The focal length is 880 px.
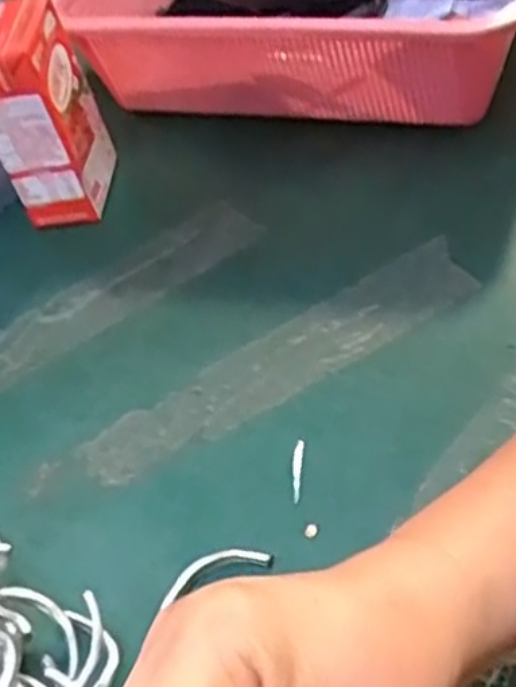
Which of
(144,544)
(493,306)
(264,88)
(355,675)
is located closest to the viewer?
(355,675)

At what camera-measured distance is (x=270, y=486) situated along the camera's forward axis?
367 mm

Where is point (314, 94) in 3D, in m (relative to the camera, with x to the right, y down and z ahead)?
(0.033, -0.143, 0.508)

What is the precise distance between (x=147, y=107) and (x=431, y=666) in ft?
1.433

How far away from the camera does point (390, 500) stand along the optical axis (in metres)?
0.348

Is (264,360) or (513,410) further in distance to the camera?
(264,360)

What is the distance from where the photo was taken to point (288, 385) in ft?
1.310

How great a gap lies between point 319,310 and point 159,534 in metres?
0.135

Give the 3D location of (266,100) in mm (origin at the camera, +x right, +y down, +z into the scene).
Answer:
(5, -144, 525)

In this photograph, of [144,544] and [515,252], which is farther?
[515,252]

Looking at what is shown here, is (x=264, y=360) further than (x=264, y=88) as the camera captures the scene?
No

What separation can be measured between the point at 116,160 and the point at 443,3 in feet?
0.730

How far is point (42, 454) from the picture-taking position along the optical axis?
1.328 feet

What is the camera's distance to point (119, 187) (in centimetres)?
53.0

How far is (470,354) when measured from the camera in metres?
0.389

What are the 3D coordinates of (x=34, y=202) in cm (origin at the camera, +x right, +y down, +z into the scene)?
(-12.5, -7.9, 50.6)

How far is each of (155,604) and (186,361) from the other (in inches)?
4.91

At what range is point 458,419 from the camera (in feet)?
1.206

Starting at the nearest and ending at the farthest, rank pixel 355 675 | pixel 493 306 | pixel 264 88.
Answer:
pixel 355 675 → pixel 493 306 → pixel 264 88

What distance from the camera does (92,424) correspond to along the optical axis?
41.0 centimetres

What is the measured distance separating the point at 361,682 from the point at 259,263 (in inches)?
11.52

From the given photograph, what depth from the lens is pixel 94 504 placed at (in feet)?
1.243

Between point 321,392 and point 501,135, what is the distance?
0.667 feet
